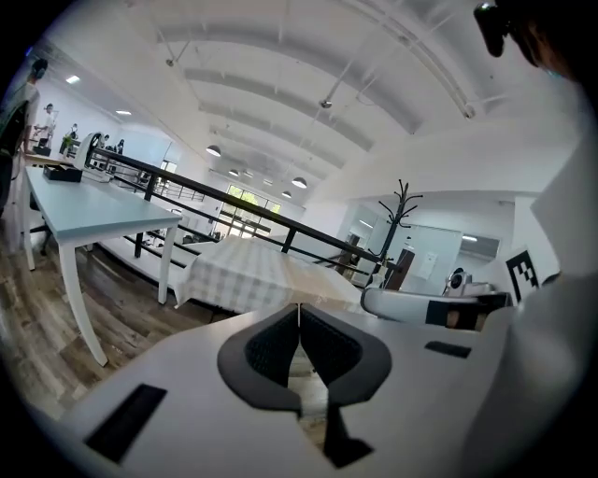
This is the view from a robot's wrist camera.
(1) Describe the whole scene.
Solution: A gripper with black-edged fingers points into a bright, open indoor space with a white beamed ceiling. There is a white-legged table on the left, a checked cloth near a dark railing in the middle, and a dark coat stand on the right. Hanging lamps and bright windows are visible in the background.
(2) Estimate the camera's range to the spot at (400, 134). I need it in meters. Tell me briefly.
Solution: Roughly 2.20 m.
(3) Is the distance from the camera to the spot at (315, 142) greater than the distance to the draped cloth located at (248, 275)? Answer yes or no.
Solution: Yes.
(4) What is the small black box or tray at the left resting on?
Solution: The white-legged table
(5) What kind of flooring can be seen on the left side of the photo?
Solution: Wood-look planks
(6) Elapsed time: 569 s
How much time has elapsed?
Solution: 569 s
